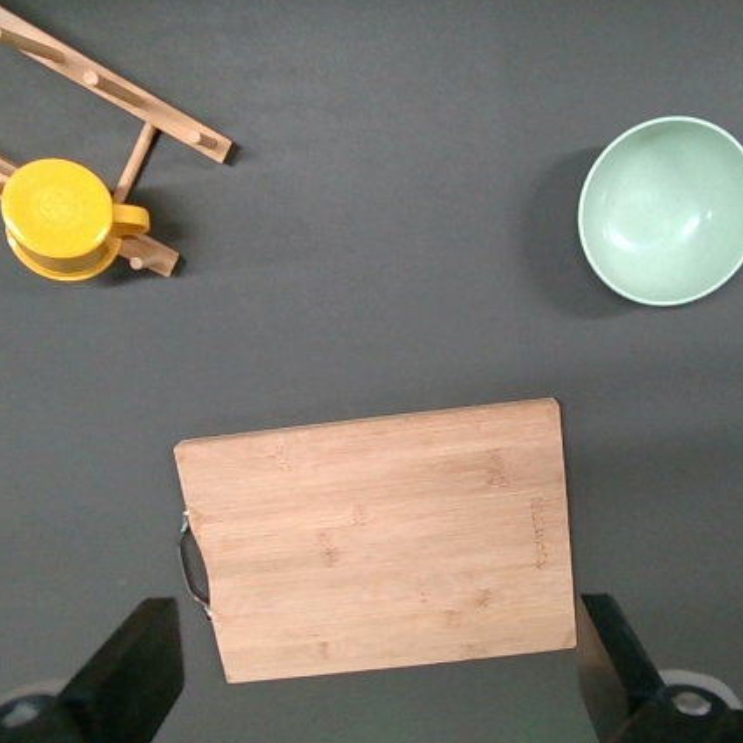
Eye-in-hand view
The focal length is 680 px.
Q: Please work out how wide the cutting board located at (393, 540) is.
A: Approximately 32.2 centimetres.
